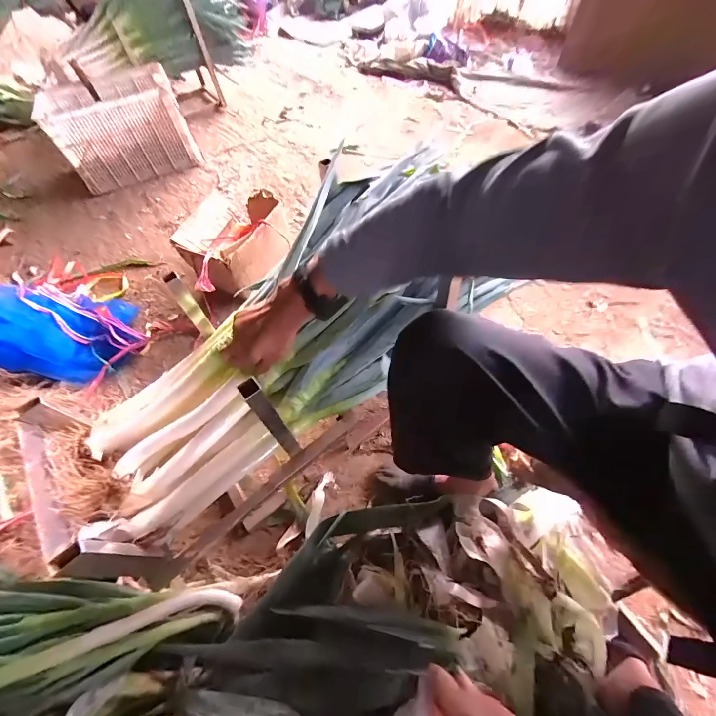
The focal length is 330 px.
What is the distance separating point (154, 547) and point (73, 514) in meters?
0.128

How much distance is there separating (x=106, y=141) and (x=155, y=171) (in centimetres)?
17.3

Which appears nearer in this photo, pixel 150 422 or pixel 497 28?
pixel 150 422

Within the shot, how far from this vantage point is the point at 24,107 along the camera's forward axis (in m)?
1.783

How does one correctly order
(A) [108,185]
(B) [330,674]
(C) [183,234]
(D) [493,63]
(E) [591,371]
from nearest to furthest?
(E) [591,371], (B) [330,674], (C) [183,234], (A) [108,185], (D) [493,63]

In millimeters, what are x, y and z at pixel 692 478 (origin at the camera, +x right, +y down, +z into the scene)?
(360, 130, 360)

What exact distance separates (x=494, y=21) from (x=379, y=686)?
8.461 feet

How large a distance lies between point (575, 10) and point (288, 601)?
263.2cm

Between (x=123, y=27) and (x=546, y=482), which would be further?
(x=123, y=27)

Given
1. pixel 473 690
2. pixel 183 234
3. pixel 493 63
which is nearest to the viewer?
pixel 473 690

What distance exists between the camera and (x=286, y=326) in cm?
50.8

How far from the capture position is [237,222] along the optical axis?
43.80 inches

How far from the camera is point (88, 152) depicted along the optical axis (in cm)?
128.9

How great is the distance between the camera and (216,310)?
103.4 cm

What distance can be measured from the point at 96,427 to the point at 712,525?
82.0 cm

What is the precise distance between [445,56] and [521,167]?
1.837 meters

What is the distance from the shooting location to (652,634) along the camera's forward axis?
22.87 inches

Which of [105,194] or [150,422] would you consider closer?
[150,422]

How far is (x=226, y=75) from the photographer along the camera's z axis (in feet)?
5.771

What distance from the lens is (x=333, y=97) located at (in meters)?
1.779

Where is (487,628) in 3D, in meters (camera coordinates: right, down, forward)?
(0.193, 0.402, 0.497)

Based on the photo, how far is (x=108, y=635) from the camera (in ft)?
1.659

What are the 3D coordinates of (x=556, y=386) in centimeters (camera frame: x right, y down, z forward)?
(23.0, 3.4, 38.8)
